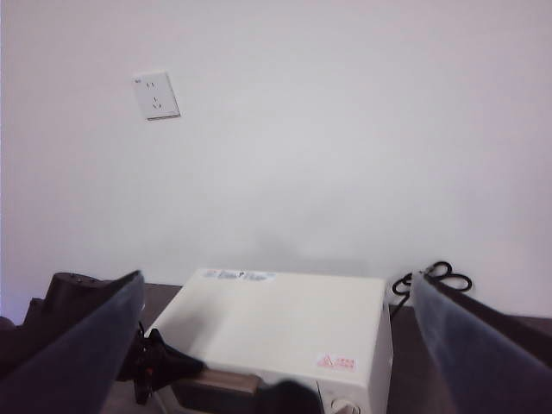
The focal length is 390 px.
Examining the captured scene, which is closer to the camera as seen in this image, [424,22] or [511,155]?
[424,22]

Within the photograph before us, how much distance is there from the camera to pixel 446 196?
696 millimetres

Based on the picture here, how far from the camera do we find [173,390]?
618mm

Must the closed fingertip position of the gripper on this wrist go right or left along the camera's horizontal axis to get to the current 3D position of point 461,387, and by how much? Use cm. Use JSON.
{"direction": "right", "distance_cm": 4.8}

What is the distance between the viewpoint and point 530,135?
1.987 ft

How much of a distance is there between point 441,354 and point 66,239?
1.176 m

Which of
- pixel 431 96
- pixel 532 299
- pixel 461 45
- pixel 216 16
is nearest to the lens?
pixel 461 45

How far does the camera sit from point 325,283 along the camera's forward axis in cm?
63.9

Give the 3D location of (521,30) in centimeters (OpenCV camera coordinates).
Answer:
(33.4, -24.5, 54.4)

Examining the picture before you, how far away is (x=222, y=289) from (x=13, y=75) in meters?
0.690

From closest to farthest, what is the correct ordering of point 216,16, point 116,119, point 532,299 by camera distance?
1. point 216,16
2. point 532,299
3. point 116,119

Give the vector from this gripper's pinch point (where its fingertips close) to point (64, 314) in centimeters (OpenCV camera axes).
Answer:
(-5.3, 0.0, -4.0)

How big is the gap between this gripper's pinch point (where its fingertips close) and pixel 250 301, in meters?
0.523

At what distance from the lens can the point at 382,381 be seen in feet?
1.885

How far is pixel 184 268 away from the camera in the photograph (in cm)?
100.7

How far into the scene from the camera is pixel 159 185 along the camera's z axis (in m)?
0.897

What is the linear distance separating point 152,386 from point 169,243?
0.530 metres

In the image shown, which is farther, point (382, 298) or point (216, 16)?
point (216, 16)

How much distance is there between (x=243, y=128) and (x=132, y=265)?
548 mm

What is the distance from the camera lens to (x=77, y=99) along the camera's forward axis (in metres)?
0.850

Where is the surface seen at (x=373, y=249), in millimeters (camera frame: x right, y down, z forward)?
(185, 91, 800)

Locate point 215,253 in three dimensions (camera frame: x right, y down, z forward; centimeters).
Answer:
(-16.5, 11.6, 94.7)

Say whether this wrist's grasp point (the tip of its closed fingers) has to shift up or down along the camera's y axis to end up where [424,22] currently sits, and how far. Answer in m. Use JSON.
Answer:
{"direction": "up", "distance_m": 0.297}

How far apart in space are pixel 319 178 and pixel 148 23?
42.5 centimetres

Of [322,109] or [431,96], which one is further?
[322,109]

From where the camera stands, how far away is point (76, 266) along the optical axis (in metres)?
1.137

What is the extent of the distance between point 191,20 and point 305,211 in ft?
1.368
